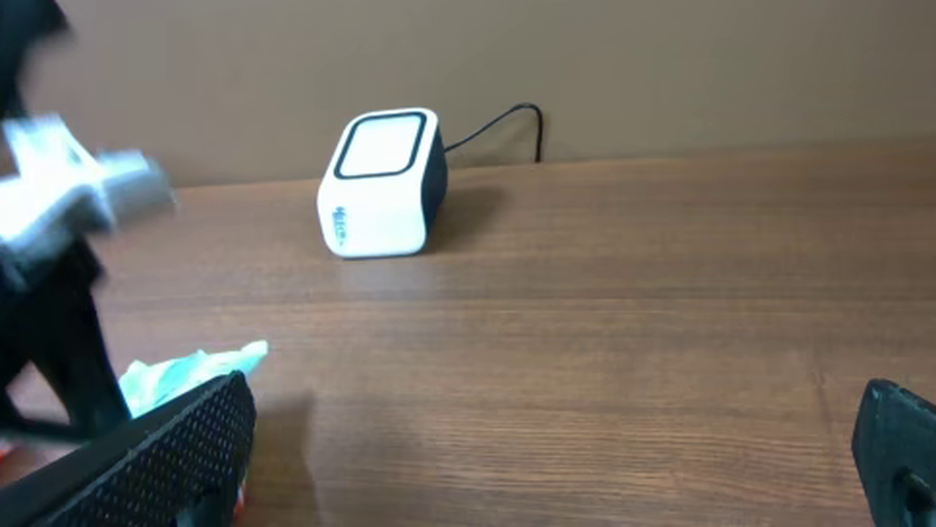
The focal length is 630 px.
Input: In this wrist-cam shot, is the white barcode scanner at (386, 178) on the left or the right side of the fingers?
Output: Left
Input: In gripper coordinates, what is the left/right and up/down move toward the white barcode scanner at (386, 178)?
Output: Left 5.4 inches, down 5.5 inches
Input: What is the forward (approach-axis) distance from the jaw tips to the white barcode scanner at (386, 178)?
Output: 15.2 inches
